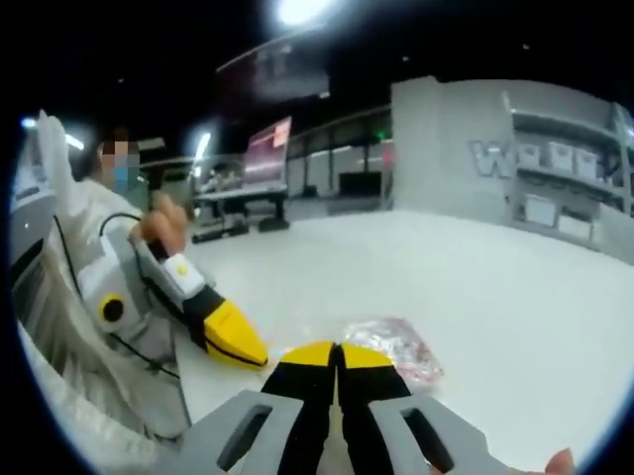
Along the viewing direction, how far away is pixel [164, 277]?

0.12 m.

Say whether pixel [400, 113] sits closer to the lens than pixel [358, 300] does.

No.

What depth would a depth sensor at the camera report for pixel [386, 105]?

3.03 m.

What's the camera's distance to pixel [477, 220]?

2.20 m.

How far is it from pixel [477, 220] over to pixel [164, 277]?

2.92 m.

Which is further into the scene, pixel [352, 144] or pixel [374, 266]?

Pixel [352, 144].

